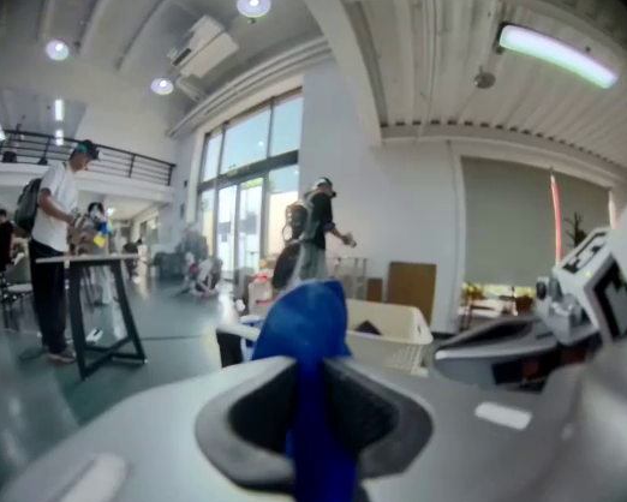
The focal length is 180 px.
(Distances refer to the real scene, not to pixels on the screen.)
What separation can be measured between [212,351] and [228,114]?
536.7cm

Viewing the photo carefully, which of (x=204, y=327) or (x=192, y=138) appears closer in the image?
(x=204, y=327)

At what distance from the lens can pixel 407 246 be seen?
2215 mm

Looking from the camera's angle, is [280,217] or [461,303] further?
[280,217]

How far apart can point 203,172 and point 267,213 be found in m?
2.87

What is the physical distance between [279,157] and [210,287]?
8.840 ft

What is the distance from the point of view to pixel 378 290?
229.9cm

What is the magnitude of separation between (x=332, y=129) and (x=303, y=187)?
1.08 metres

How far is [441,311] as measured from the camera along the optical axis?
200.6cm

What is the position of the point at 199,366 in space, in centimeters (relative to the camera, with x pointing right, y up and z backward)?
(-75.9, -76.4, -93.3)

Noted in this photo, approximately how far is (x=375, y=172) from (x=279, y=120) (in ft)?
8.37

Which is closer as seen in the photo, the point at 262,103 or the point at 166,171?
the point at 262,103

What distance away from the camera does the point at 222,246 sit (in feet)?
13.11

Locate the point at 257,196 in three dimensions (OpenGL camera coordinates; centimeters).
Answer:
(-115.3, 115.5, -362.4)

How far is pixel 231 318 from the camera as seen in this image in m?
1.87

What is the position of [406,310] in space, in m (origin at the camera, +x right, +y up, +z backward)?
(0.282, -0.175, -0.494)

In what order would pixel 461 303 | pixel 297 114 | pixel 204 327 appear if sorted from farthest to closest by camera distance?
pixel 297 114, pixel 461 303, pixel 204 327

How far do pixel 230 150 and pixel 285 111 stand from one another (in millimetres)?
1696

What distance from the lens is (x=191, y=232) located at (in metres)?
3.82

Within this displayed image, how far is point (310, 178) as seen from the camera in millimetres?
2770

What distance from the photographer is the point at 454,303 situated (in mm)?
1945

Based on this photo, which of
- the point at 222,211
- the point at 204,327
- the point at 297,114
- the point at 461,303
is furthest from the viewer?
the point at 222,211

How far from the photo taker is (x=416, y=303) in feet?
6.83
